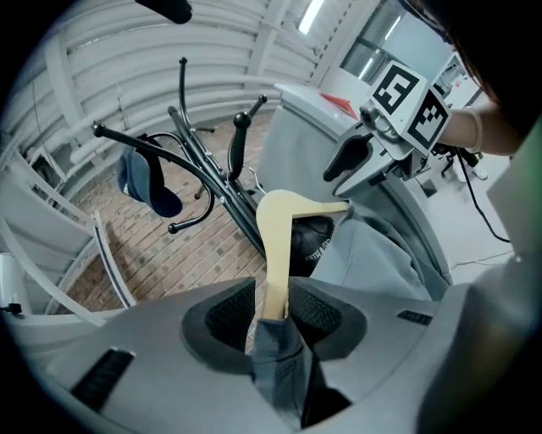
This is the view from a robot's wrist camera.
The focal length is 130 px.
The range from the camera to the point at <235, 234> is 683 millimetres.
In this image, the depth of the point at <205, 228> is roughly 641 millimetres.
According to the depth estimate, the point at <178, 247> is 551 millimetres from the camera.
